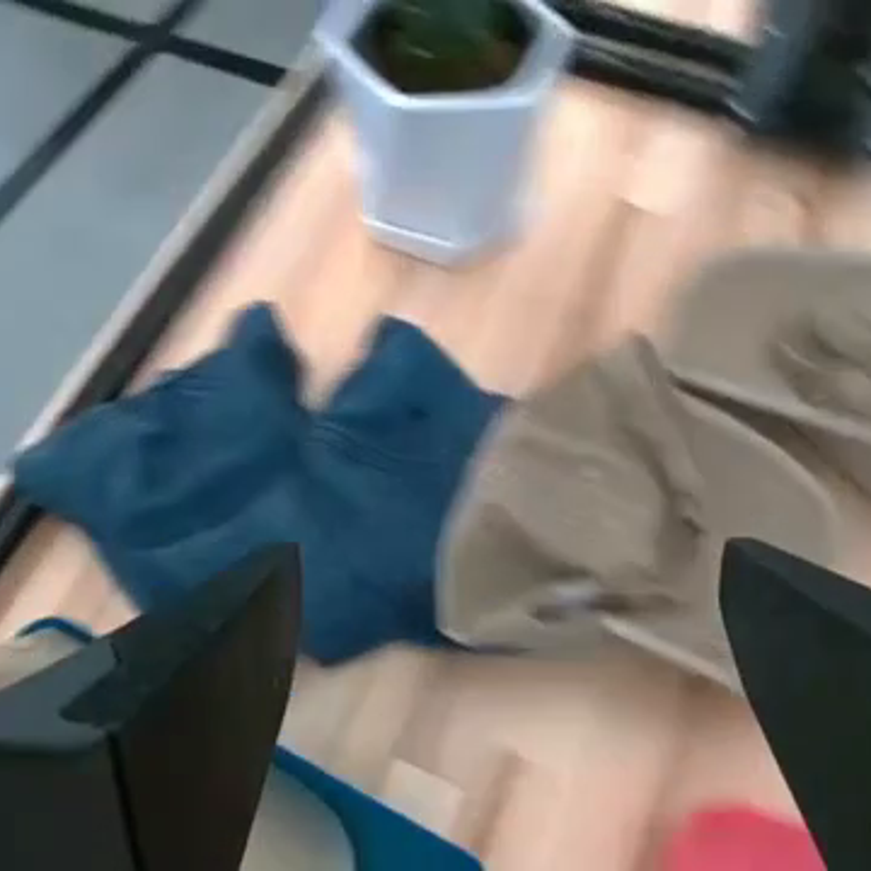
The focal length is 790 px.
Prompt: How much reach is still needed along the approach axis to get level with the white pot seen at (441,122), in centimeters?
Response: 38.5 cm.

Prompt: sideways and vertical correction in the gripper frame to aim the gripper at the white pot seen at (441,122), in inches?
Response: Left: 0.6 in; up: 3.0 in.

